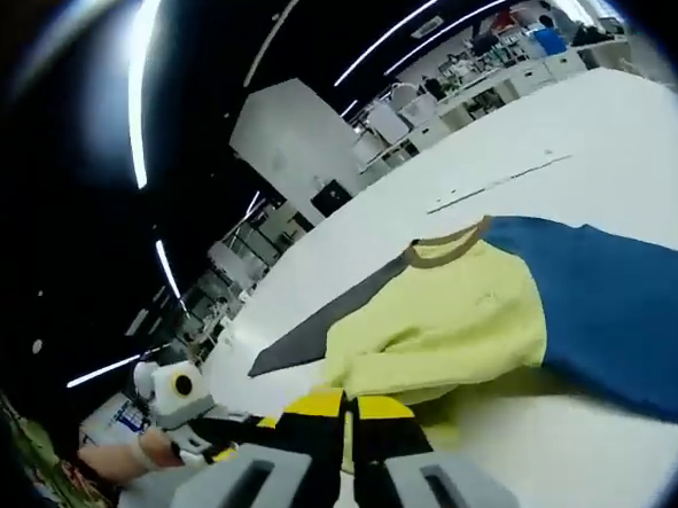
- more distant of point column 282, row 125 / point column 452, row 444: point column 282, row 125
- line length point column 414, row 435 to point column 522, row 416: 4 inches
- farther one between point column 522, row 416 and point column 414, row 435: point column 522, row 416
- point column 164, row 335 depth (from camera): 178 inches
